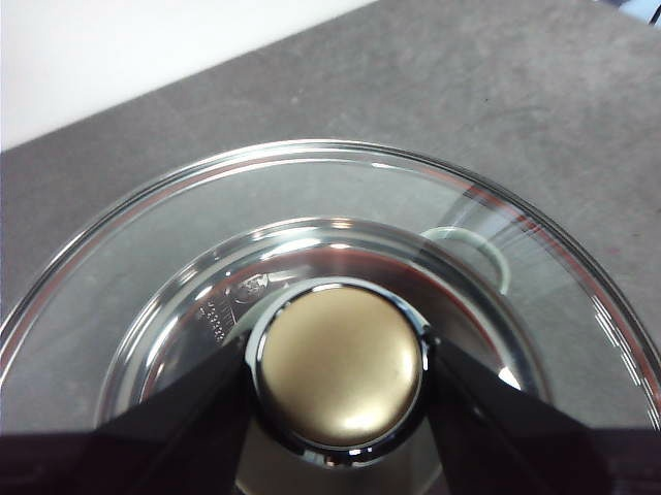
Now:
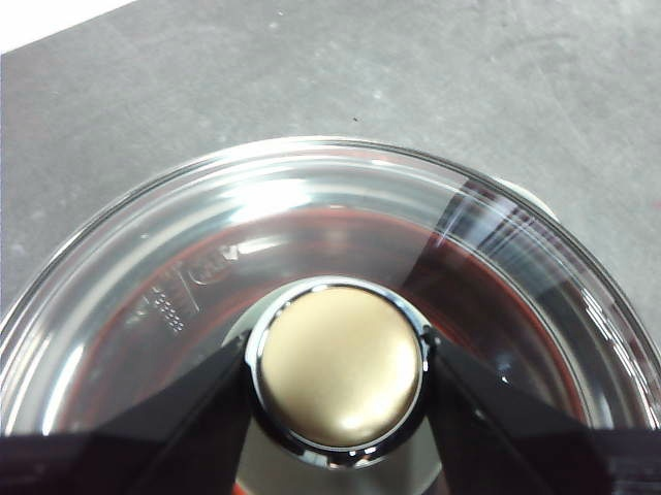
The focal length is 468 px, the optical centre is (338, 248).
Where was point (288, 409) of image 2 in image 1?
moved
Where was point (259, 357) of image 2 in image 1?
moved
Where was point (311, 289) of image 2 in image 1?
moved
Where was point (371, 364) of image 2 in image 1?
moved
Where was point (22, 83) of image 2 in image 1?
[90, 145]
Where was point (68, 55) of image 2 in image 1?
[128, 123]
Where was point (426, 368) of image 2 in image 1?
moved
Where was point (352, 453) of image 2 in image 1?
moved
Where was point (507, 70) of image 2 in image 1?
[488, 137]
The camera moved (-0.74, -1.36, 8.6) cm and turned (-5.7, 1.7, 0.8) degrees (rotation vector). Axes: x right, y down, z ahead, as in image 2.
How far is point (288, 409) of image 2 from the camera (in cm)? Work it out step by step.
In image 1: it moved, so can't triangulate
Depth ≈ 10.4 cm
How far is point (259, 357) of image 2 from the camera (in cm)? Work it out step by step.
In image 1: it moved, so can't triangulate
Depth ≈ 11.0 cm
